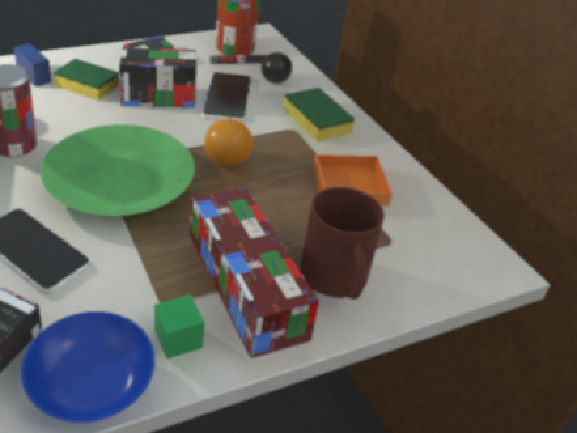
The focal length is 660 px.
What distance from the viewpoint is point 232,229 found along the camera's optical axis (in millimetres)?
759

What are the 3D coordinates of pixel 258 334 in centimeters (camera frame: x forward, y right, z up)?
(68.4, -3.2, -11.9)

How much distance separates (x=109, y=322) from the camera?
27.22 inches

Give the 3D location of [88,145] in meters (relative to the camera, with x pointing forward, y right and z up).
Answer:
(0.933, -0.294, 0.103)

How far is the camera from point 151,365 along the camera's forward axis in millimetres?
653

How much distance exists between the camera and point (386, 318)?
30.65 inches

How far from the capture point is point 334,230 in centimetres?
72.7

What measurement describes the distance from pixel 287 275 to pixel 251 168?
0.28m

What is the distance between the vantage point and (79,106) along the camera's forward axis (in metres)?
1.04

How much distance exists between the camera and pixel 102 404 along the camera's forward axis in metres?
0.64

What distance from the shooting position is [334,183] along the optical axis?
952mm

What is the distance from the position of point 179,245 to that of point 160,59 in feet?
1.20

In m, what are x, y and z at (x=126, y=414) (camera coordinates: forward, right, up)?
(0.641, -0.157, -0.190)

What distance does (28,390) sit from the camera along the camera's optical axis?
61.1cm
